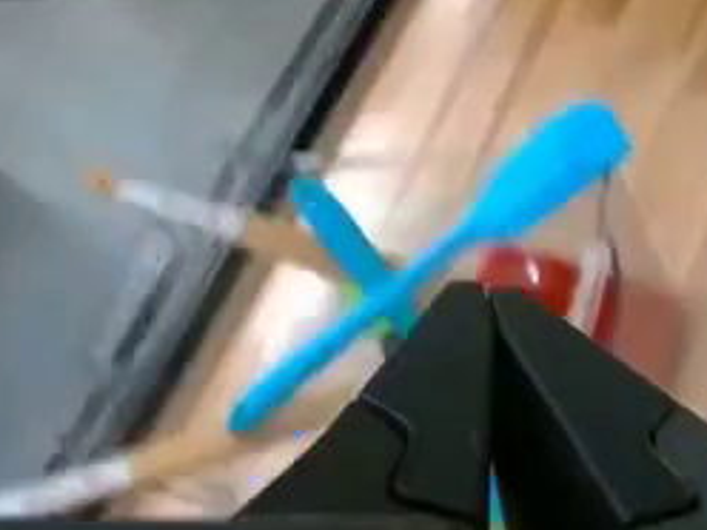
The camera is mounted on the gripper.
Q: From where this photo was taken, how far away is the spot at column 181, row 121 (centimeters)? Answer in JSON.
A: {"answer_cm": 265.3}
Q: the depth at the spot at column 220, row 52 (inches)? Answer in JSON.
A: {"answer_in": 107.6}
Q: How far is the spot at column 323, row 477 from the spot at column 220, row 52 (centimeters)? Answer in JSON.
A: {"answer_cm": 277.4}
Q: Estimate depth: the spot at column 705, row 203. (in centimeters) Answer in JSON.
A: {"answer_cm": 41.2}
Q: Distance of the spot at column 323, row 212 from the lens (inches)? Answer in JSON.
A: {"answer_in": 17.1}
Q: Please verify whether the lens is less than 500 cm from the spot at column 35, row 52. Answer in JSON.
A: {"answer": true}
